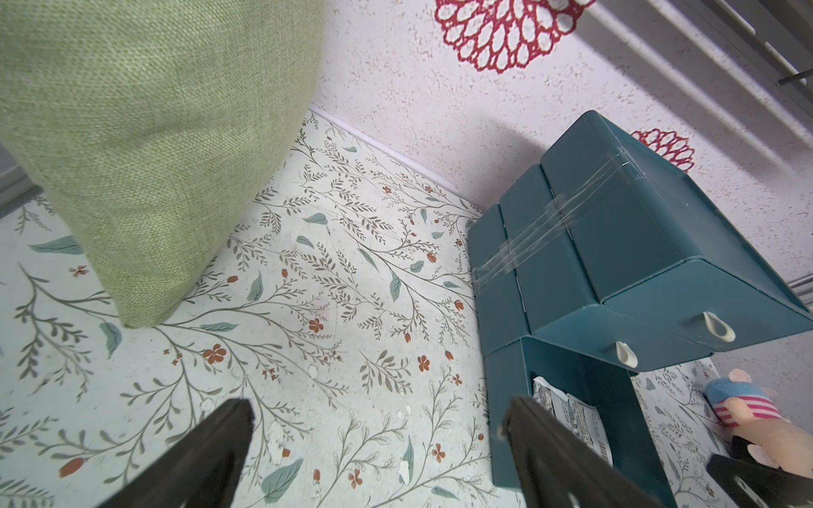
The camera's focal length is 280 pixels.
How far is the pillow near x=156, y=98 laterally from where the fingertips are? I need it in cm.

left: 11.6

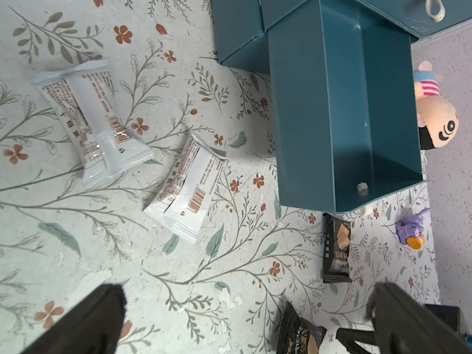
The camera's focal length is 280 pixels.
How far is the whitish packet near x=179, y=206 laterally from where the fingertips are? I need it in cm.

left: 6.5

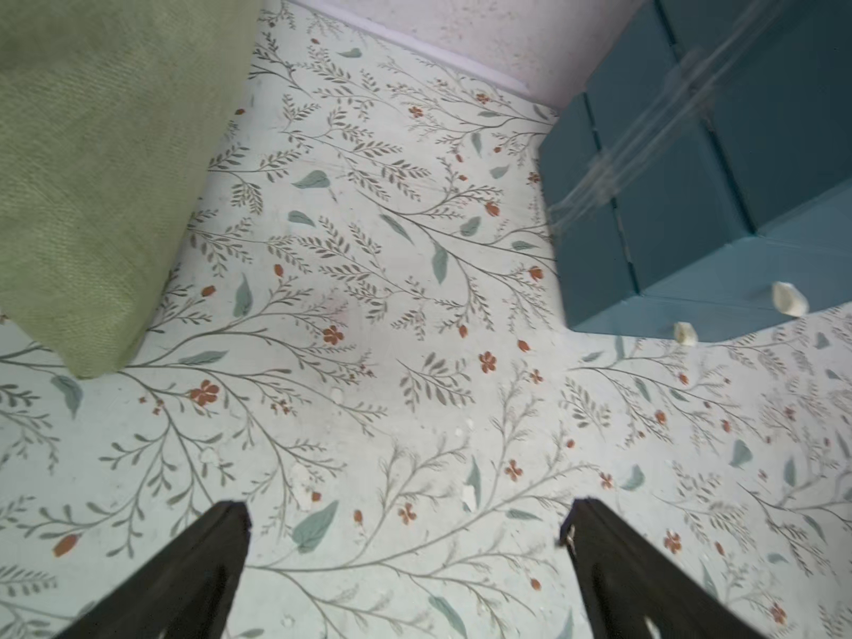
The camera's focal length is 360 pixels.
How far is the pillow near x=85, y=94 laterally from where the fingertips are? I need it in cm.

left: 13.6

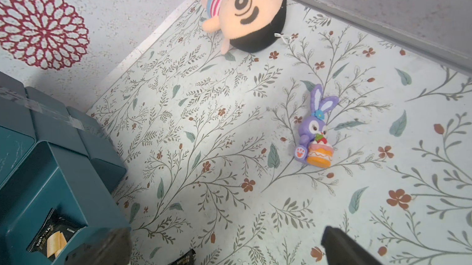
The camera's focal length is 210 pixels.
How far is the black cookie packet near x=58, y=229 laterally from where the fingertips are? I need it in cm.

left: 22.9

